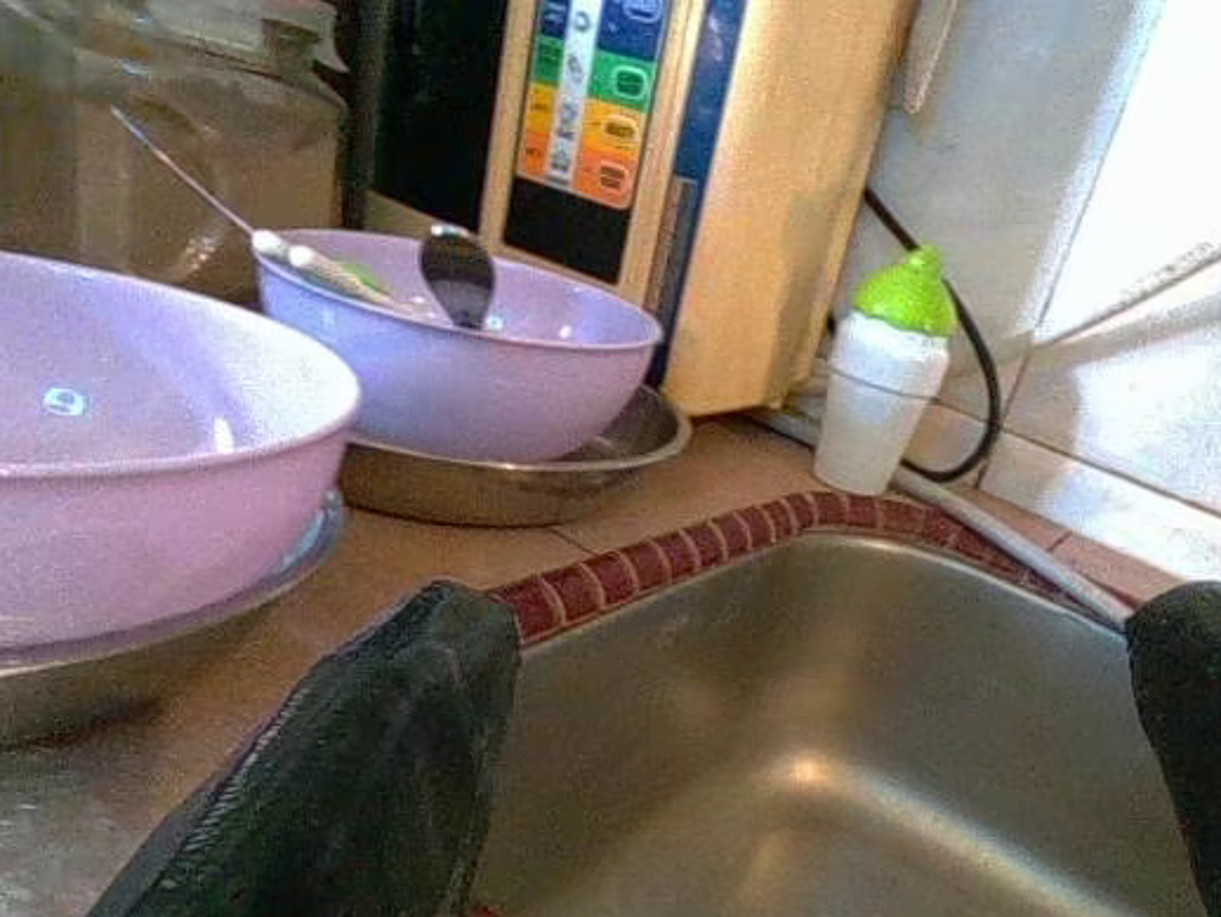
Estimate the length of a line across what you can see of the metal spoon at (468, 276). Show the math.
True size ≈ 2.3 cm
Edge pixels: (425, 276), (493, 276)
Size in pixels = 493 − 425 = 68 px
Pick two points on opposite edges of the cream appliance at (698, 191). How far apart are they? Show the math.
True size ≈ 17.9 cm
Edge pixels: (486, 160), (854, 215)
Size in pixels = √((854 − 486)² + (215 − 160)²) = 372 px
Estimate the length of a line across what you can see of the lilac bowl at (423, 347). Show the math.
True size ≈ 11.8 cm
Edge pixels: (267, 312), (630, 394)
Size in pixels = √((630 − 267)² + (394 − 312)²) = 372 px
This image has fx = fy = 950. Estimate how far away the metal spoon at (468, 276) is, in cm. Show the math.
Depth = focal length × true size ÷ size in pixels = 950 × 2.3 ÷ 68 = 32.1 cm
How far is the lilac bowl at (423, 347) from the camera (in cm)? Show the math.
Depth = focal length × true size ÷ size in pixels = 950 × 11.8 ÷ 372 = 30.1 cm
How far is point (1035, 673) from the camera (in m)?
0.426
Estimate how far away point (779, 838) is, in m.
0.439
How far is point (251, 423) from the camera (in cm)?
22.7
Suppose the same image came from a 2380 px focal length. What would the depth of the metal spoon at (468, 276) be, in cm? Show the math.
Depth = focal length × true size ÷ size in pixels = 2380 × 2.3 ÷ 68 = 80.5 cm
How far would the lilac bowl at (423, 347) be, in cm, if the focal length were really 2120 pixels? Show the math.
Depth = focal length × true size ÷ size in pixels = 2120 × 11.8 ÷ 372 = 67.2 cm
